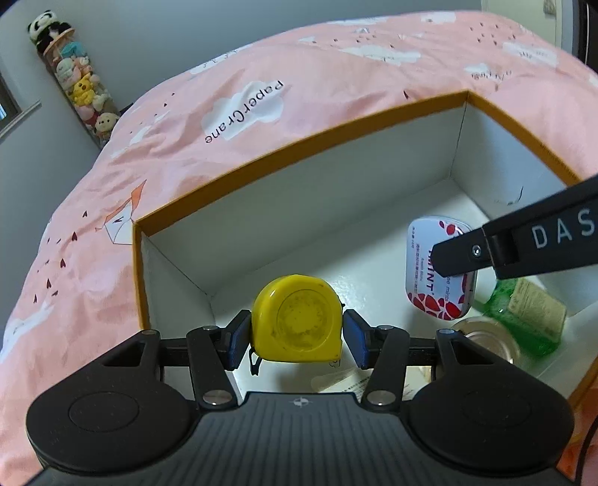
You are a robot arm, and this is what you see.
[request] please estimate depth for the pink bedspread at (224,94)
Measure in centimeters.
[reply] 44.2 cm
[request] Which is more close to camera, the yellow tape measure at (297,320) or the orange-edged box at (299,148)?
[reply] The yellow tape measure
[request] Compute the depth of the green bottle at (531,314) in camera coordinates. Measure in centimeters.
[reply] 15.6 cm
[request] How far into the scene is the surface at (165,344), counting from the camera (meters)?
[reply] 0.089 m
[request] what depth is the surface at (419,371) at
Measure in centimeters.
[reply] 15.8 cm
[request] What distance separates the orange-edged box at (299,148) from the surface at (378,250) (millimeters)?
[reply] 121 mm
